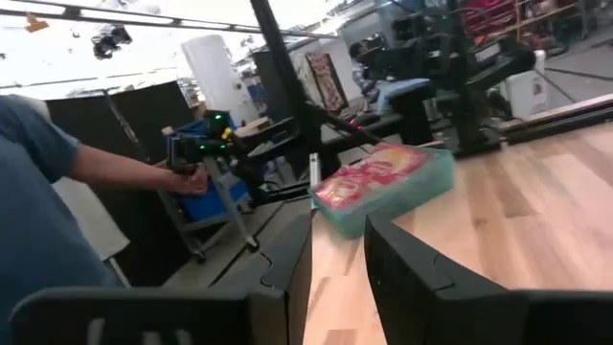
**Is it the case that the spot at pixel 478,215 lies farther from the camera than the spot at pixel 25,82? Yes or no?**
no

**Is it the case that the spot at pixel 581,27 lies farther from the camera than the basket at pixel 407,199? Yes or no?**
yes

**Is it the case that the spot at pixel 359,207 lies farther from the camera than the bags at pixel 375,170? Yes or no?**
no

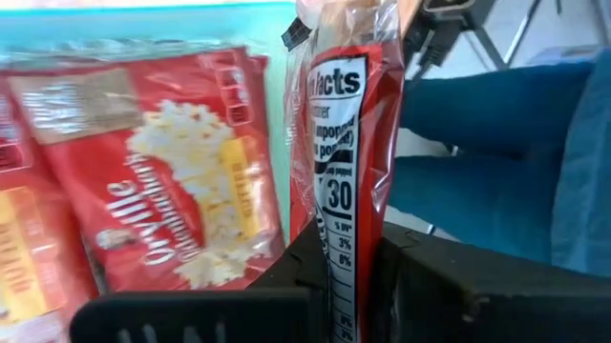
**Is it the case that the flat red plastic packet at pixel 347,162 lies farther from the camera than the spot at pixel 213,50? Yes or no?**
no

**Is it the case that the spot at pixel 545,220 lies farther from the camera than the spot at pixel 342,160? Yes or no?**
yes

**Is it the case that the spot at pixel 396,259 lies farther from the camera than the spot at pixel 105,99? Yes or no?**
no

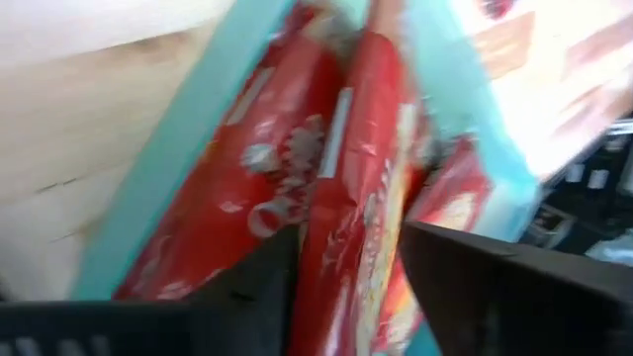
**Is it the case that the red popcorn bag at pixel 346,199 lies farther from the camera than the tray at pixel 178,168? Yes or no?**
no

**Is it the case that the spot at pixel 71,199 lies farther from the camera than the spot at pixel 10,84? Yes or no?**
yes

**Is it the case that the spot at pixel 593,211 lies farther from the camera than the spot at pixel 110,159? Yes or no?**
yes

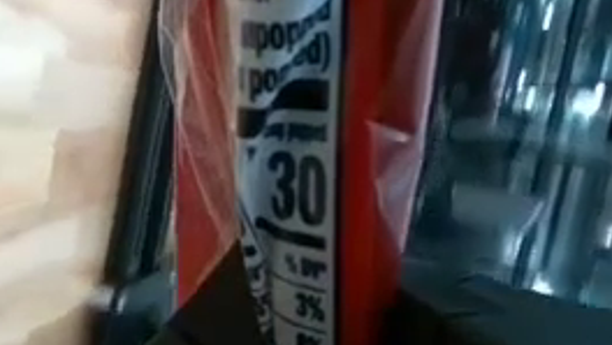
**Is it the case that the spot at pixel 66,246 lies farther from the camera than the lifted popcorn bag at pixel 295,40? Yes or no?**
yes

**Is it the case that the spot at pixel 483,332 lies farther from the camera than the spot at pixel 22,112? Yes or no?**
no

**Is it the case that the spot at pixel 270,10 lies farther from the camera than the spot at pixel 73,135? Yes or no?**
no

